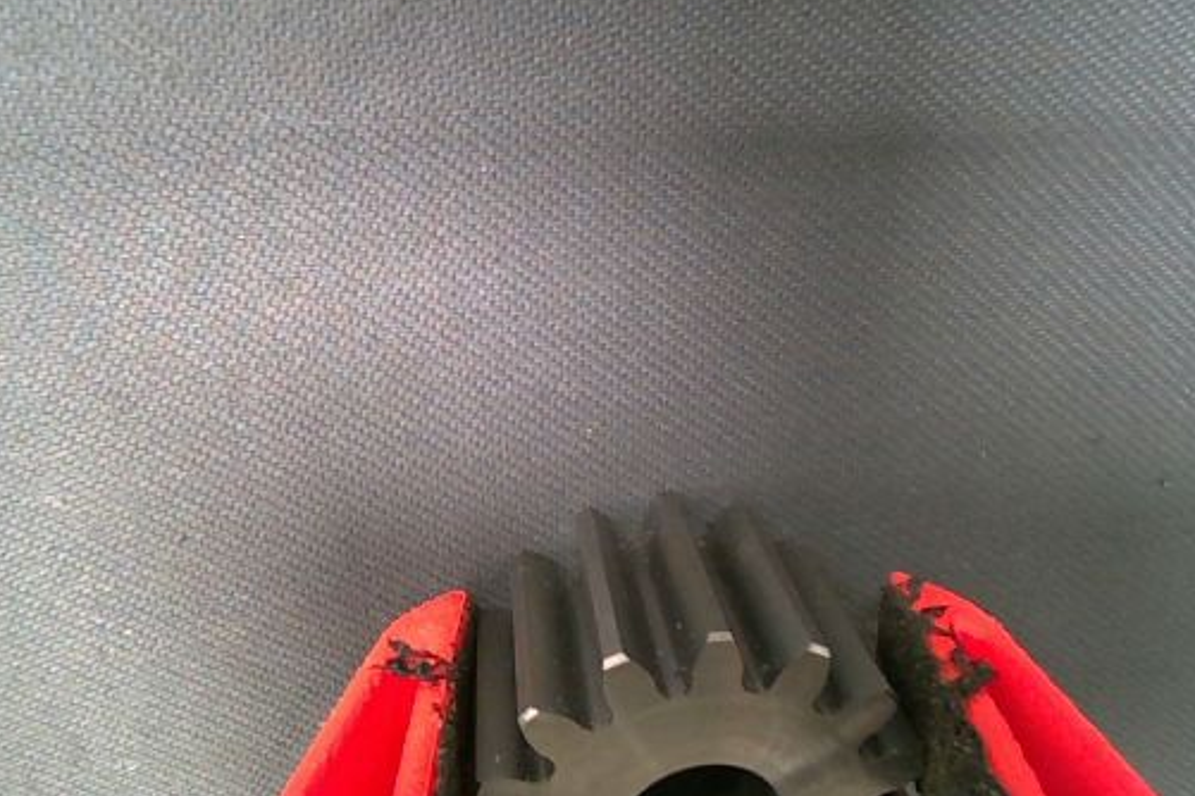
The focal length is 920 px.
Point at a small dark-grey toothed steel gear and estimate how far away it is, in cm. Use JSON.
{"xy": [690, 732], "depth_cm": 7.6}
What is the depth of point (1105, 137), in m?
0.090
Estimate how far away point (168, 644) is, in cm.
9.7
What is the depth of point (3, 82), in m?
0.077
